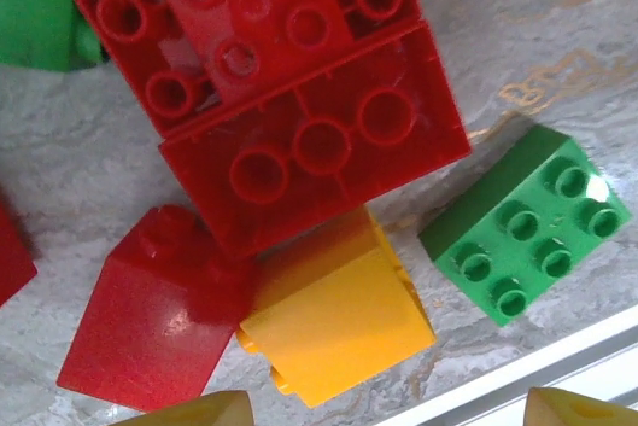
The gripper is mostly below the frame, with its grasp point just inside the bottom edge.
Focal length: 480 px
How much farther forward along the tool axis is the green six-stud brick at (525, 238) than the fingertips?
A. 21 millimeters
B. 45 millimeters
B.
You're trying to reach the orange-yellow brick at (339, 315). Move left or right?
A. left
B. right
A.
How far do the fingertips need to slide left or right to match up with the green six-stud brick at (525, 238)?
A. left: 37 millimeters
B. right: 37 millimeters
B.
Vertically, in the gripper's view, how far is the big red brick at (315, 158) from the jaws' center line?
A. down: 41 millimeters
B. up: 41 millimeters
B.
Where does the big red brick at (315, 158) sit laterally compared with the fingertips?
Left: 16 millimeters
My camera shows the green six-stud brick at (525, 238); should I move up or down in this frame to point straight at it?
A. down
B. up
B.
